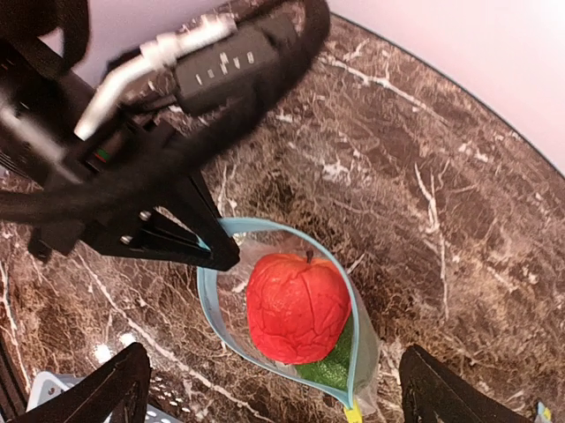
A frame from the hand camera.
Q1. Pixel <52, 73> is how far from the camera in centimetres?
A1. approximately 9.9 centimetres

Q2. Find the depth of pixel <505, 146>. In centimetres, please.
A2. approximately 31.2 centimetres

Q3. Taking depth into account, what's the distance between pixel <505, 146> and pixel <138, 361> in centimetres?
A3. approximately 43.9 centimetres

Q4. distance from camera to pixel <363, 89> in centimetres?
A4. approximately 36.0 centimetres

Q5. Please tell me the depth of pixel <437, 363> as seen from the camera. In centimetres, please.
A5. approximately 7.5 centimetres

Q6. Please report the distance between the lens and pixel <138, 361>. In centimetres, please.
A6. approximately 8.6 centimetres

